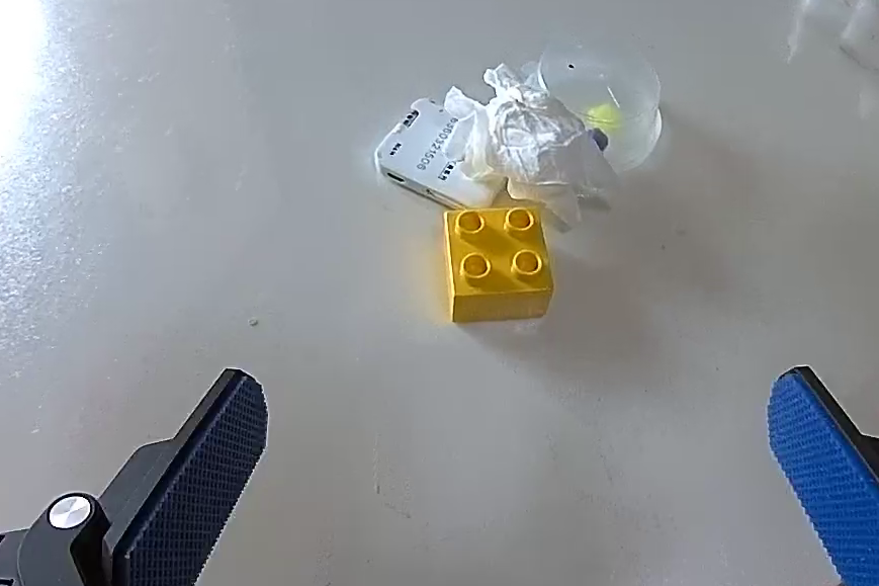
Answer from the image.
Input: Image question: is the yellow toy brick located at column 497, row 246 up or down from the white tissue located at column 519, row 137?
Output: Down.
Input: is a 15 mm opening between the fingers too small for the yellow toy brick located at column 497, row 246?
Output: Yes.
